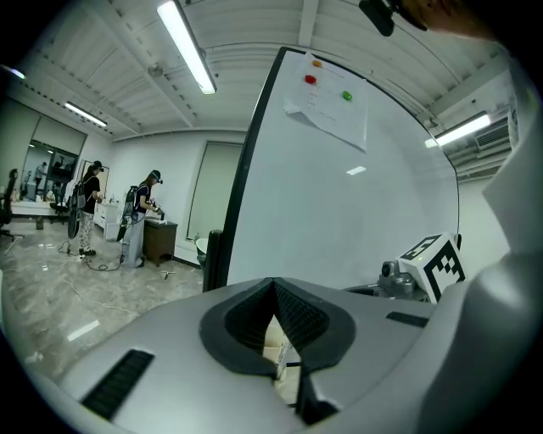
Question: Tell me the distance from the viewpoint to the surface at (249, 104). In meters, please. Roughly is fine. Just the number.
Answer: 1.69

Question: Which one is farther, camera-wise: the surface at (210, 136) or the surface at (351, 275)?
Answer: surface at (210, 136)

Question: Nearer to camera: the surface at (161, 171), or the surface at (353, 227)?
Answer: surface at (353, 227)

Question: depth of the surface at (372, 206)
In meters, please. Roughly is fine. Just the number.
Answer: 0.23

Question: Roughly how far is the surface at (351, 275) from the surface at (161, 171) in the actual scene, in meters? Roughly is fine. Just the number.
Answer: 3.40

